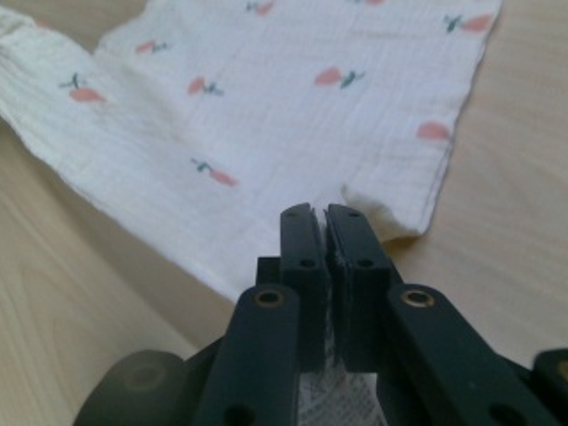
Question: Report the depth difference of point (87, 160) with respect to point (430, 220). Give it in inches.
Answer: Approximately 1.2 in.

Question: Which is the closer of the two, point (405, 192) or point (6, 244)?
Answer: Point (405, 192).

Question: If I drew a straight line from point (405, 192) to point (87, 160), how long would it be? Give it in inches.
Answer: Approximately 6.1 in.

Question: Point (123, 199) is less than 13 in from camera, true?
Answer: Yes.

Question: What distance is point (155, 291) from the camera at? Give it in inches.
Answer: Approximately 6.7 in.

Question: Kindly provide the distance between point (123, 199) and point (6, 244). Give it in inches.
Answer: Approximately 3.4 in.

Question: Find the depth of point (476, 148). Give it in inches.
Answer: Approximately 7.2 in.

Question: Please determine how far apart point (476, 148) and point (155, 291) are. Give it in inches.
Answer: Approximately 6.4 in.

